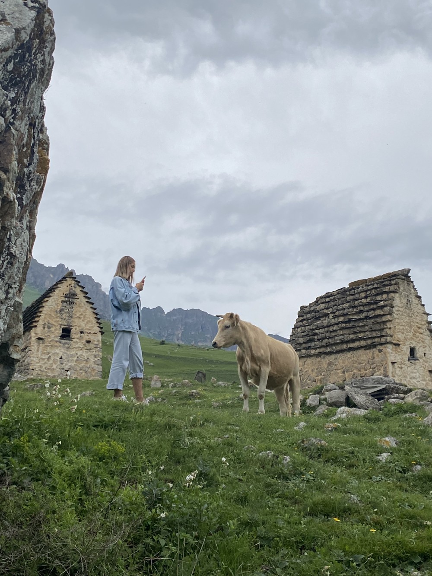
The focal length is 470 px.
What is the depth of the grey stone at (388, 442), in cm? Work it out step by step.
Endpoints: (378, 440), (398, 443)
True span ~ 37.6 cm
Apparent span = sqrt((398 - 378)**2 + (443 - 440)**2) = 20 px
Depth = focal length * true span / apparent span = 470 * 37.6 / 20 = 883.6 cm
